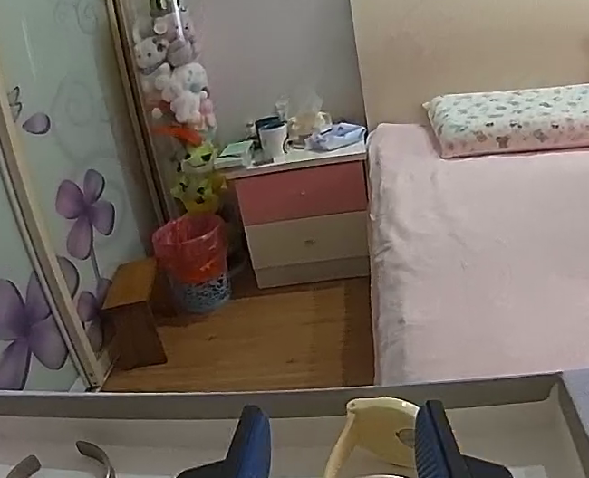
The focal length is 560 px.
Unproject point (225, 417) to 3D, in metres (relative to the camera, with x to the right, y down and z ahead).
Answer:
(-0.035, 0.087, 0.264)

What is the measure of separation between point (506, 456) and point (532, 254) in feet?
2.832

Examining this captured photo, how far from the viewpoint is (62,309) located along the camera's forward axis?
1503 millimetres

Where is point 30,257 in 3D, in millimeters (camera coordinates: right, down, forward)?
(-727, 40, 1420)

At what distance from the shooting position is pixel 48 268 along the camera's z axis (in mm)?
1456

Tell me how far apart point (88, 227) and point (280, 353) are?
0.728m

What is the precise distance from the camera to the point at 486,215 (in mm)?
1197

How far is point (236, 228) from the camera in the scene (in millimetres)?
2069

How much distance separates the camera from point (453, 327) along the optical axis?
855mm

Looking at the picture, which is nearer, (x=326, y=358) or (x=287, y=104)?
(x=326, y=358)

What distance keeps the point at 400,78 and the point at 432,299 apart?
3.944 feet

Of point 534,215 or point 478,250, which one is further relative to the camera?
point 534,215

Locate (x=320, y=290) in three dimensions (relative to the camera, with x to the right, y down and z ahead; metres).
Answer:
(0.088, 0.174, 1.912)

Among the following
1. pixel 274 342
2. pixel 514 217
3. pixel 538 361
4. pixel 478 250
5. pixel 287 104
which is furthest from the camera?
pixel 287 104

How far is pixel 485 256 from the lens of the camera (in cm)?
103.5

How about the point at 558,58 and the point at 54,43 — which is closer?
the point at 54,43

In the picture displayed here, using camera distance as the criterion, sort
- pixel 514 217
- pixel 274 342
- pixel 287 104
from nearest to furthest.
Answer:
1. pixel 514 217
2. pixel 274 342
3. pixel 287 104

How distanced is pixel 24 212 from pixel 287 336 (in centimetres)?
86.2

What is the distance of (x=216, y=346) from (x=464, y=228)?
89.8 cm

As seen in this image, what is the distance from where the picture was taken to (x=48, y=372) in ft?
4.648

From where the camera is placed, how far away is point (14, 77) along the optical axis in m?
1.377

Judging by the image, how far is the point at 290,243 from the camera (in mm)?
1918

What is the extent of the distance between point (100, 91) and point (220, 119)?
48.8 centimetres
